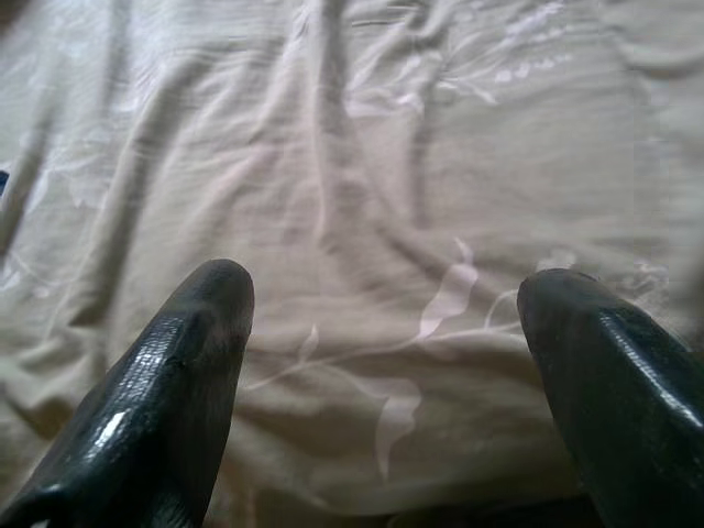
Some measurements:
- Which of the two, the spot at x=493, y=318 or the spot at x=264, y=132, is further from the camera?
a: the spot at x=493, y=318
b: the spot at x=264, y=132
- b
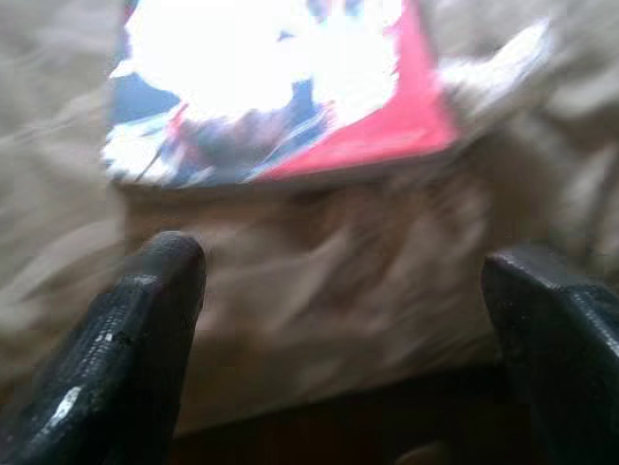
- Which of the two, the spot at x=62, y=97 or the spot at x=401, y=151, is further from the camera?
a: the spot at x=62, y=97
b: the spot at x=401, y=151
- a
